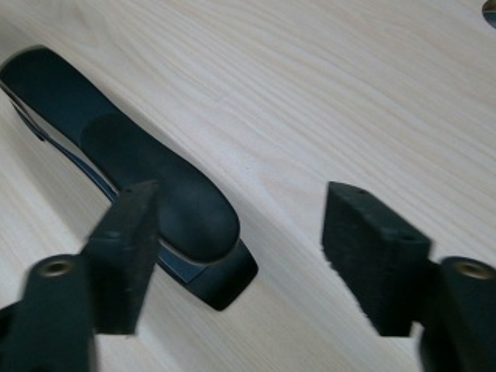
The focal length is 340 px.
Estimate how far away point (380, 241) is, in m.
0.07
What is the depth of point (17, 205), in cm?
25.0
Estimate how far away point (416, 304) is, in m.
0.07
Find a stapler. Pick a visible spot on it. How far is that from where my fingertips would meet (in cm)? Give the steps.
Where the fingertips would meet: at (238, 205), depth: about 11.2 cm
Stapler: at (68, 115), depth: about 21.8 cm
Ahead = object depth - fingertip depth = 21.8 - 11.2 = 10.6 cm
Right of the fingertips: about -10.2 cm
Down from the fingertips: about -5.2 cm
Total distance = sqrt(ahead^2 + right^2 + down^2) = sqrt(10.6^2 + (-10.2)^2 + (-5.2)^2) = 15.6 cm
